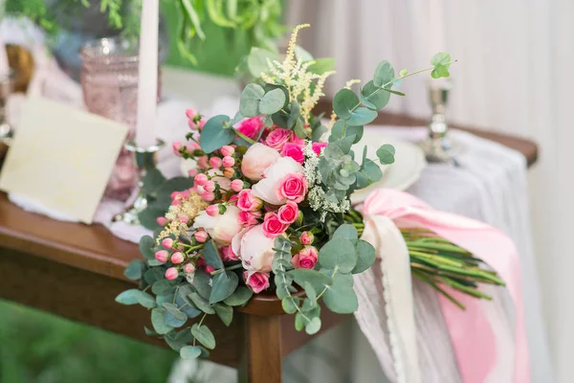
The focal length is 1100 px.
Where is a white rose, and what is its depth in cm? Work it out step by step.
Position in the image: (275, 179)
Endpoints: (260, 197), (293, 159)
Apparent size = sqrt((293 - 260)^2 + (197 - 159)^2) = 50 px
Actual size: about 6.3 cm
Depth = focal length * actual size / apparent size = 1100 * 6.3 / 50 = 138.6 cm
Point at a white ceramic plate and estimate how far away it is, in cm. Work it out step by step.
Position in the image: (394, 170)
Endpoints: (351, 200), (417, 146)
Apparent size = sqrt((417 - 351)^2 + (200 - 146)^2) = 85 px
Actual size: about 14.8 cm
Depth = focal length * actual size / apparent size = 1100 * 14.8 / 85 = 191.5 cm
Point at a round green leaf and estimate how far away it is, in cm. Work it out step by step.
Position in the image: (338, 255)
Endpoints: (319, 254), (356, 256)
Apparent size = sqrt((356 - 319)^2 + (256 - 254)^2) = 37 px
Actual size: about 4.6 cm
Depth = focal length * actual size / apparent size = 1100 * 4.6 / 37 = 136.8 cm
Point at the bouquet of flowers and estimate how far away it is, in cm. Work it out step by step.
Position in the image: (277, 210)
Endpoints: (120, 302), (450, 63)
Apparent size = sqrt((450 - 120)^2 + (302 - 63)^2) = 407 px
Actual size: about 53.0 cm
Depth = focal length * actual size / apparent size = 1100 * 53.0 / 407 = 143.2 cm
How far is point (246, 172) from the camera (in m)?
1.436
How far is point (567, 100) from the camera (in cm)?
249.9
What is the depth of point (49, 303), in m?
1.860
